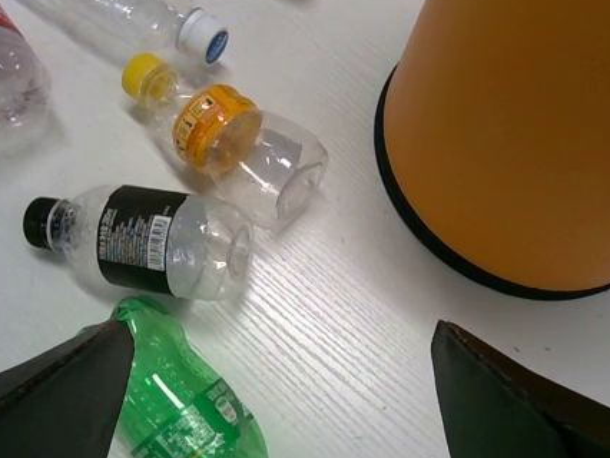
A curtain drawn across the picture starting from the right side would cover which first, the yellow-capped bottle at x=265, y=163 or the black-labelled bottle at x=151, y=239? the yellow-capped bottle
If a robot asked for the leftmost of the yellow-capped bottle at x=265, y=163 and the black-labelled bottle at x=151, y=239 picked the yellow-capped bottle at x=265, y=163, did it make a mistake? yes
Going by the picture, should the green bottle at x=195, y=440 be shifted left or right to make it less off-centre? right
